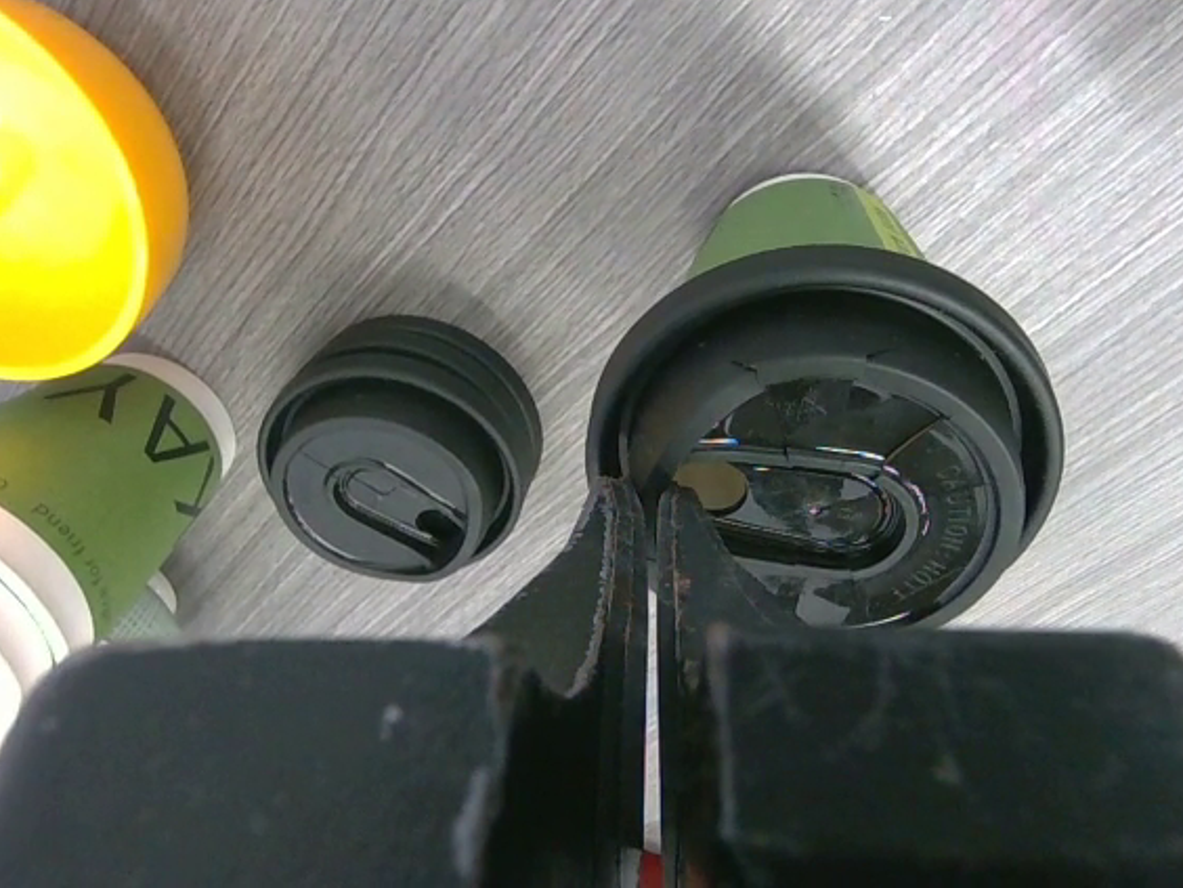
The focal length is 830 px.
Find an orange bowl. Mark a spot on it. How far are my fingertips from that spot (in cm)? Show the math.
Where the fingertips would meet: pixel (648, 490), depth: about 14.9 cm
Orange bowl: pixel (89, 175), depth: about 25.0 cm
Forward = object depth - fingertip depth = 25.0 - 14.9 = 10.1 cm
Right of the fingertips: about -17.4 cm
Down from the fingertips: about -8.4 cm
Distance = sqrt(forward^2 + right^2 + down^2) = sqrt(10.1^2 + (-17.4)^2 + (-8.4)^2) = 21.8 cm
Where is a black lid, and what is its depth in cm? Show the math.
Pixel: (401, 446)
Edge pixels: (309, 546), (501, 354)
Size in pixels = sqrt((501 - 309)^2 + (546 - 354)^2) = 272 px
True size: about 9.1 cm
Distance = focal length * true size / size in pixels = 830 * 9.1 / 272 = 27.8 cm
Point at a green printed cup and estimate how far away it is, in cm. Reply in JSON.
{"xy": [112, 456], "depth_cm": 25.3}
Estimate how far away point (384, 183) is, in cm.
26.2
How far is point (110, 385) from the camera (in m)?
0.273
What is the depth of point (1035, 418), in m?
0.147
